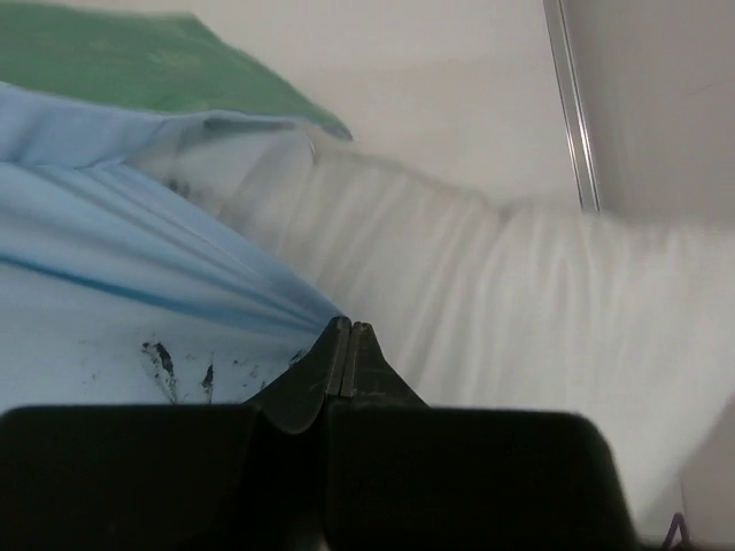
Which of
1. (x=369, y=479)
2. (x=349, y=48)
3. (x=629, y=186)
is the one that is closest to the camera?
(x=369, y=479)

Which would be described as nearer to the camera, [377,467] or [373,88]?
[377,467]

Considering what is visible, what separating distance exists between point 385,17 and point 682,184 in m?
0.403

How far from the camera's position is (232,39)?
0.388 meters

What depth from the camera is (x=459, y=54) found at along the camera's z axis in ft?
1.601

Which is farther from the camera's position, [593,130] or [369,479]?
[593,130]

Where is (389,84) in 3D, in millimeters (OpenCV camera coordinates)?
(22, -200, 454)

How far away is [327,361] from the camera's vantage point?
102mm

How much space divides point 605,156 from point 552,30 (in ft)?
0.597

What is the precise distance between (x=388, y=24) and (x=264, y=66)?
0.467 ft

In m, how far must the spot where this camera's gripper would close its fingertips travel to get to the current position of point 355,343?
0.033

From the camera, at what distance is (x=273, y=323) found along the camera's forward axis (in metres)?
0.249

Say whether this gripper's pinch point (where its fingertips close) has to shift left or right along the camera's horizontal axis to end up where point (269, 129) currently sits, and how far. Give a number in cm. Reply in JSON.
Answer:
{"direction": "left", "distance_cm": 7.2}

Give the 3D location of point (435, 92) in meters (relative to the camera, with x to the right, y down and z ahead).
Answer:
(0.072, -0.202, 0.477)

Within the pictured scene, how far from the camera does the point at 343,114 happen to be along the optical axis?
43.5 cm

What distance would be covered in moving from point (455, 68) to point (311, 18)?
6.48 inches

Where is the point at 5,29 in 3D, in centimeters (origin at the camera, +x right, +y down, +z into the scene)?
(-24.7, -17.1, 30.0)

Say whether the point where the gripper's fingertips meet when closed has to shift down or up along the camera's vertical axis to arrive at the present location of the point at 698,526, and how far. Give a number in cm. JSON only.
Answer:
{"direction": "down", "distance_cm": 35.6}

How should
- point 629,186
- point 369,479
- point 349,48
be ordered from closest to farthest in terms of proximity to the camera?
point 369,479
point 349,48
point 629,186

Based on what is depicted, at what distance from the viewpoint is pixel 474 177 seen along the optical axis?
504 mm

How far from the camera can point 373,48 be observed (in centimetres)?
44.5

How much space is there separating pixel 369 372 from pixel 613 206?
2.110 feet

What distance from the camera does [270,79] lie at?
385mm

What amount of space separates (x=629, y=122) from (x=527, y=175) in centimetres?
16.7

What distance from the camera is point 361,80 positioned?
0.441 meters

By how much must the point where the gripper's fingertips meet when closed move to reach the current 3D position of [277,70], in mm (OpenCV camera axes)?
(-77, -208, 256)

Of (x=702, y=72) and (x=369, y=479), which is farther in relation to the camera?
(x=702, y=72)
